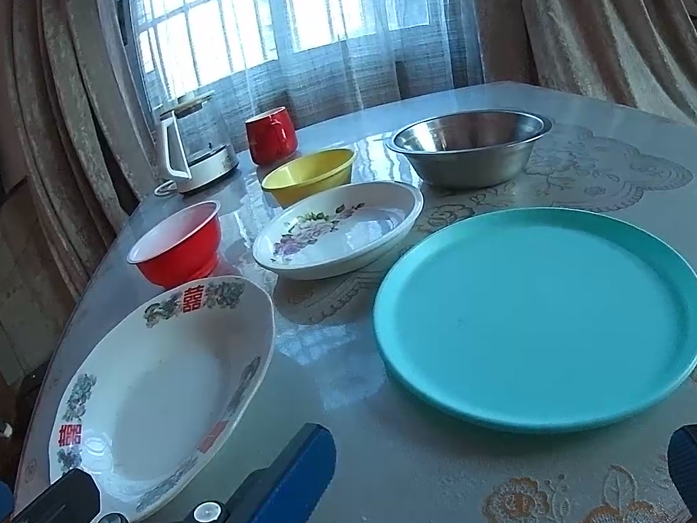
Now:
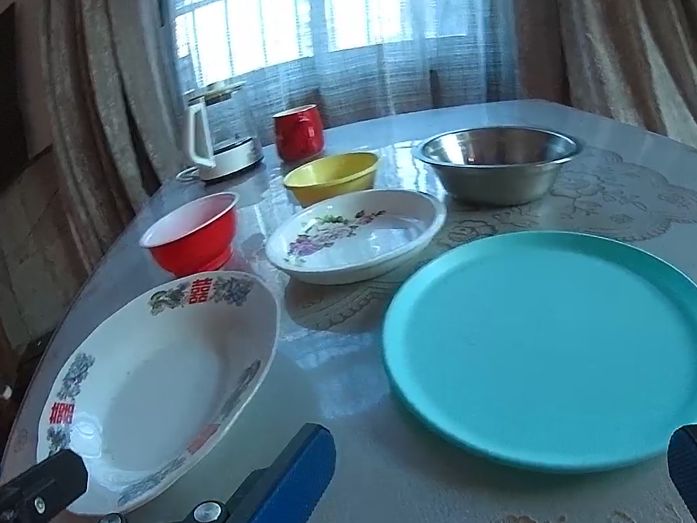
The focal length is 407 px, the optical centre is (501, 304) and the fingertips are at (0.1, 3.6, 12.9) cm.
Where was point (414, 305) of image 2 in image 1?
[401, 291]
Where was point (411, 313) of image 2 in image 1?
[399, 299]
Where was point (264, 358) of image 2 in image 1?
[263, 355]
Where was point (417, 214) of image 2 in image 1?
[396, 204]
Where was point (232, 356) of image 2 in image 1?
[232, 357]
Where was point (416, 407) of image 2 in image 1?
[414, 387]
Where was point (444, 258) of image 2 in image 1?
[426, 243]
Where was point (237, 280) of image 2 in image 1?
[228, 284]
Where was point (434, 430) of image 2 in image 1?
[434, 405]
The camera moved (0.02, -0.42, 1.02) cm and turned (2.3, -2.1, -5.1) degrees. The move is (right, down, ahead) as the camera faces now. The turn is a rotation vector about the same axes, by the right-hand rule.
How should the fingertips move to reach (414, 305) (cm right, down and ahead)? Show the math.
Match in image 1: (401, 291)
Lens distortion: small
Without the rotation = (401, 291) rotated by (-2.3, 2.1, 5.1) degrees = (418, 299)
Shift in y = 299 - 305 = -6 px, too small to triangulate
Depth ≈ 25.4 cm
Right of the camera = (x - centre x) × depth / focal length = (414 - 501) × 25.4 / 407 = -5.4 cm
Down from the camera = (y - centre y) × depth / focal length = (305 - 304) × 25.4 / 407 = 0.1 cm
From the fingertips = (right, down, depth) - fingertips = (-5.4, 0.1, 25.4) - (0.1, 3.6, 12.9) = (-5.5, -3.5, 12.5) cm
Between the fingers? no
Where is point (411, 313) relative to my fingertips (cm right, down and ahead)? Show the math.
Match in image 1: (399, 299)
Lens distortion: small
Without the rotation = (399, 299) rotated by (-2.3, 2.1, 5.1) degrees = (415, 307)
Shift in y = 307 - 313 = -6 px, too small to triangulate
Depth ≈ 24.9 cm
Right of the camera = (x - centre x) × depth / focal length = (411 - 501) × 24.9 / 407 = -5.5 cm
Down from the camera = (y - centre y) × depth / focal length = (313 - 304) × 24.9 / 407 = 0.6 cm
From the fingertips = (right, down, depth) - fingertips = (-5.5, 0.6, 24.9) - (0.1, 3.6, 12.9) = (-5.6, -3.0, 12.0) cm
Between the fingers? no
